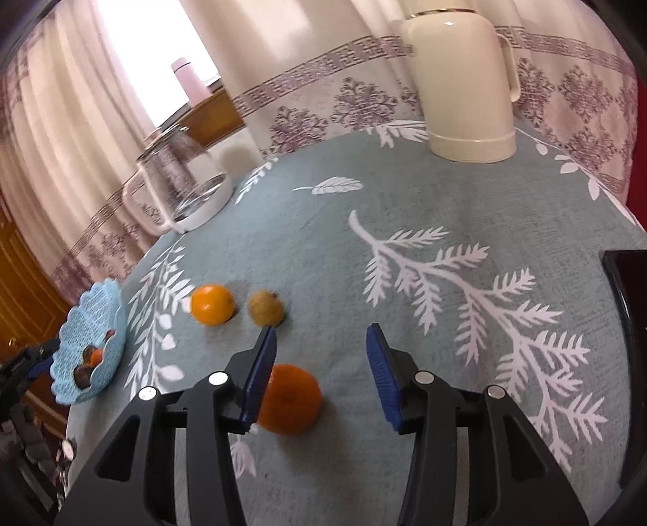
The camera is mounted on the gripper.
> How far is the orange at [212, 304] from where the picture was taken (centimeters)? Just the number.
19.4
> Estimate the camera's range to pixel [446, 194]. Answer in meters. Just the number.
0.203
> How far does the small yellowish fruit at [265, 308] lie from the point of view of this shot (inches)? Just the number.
6.8
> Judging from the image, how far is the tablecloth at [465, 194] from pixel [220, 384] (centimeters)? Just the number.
23.1
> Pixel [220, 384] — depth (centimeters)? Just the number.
7.0
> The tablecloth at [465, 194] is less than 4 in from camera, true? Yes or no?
No.
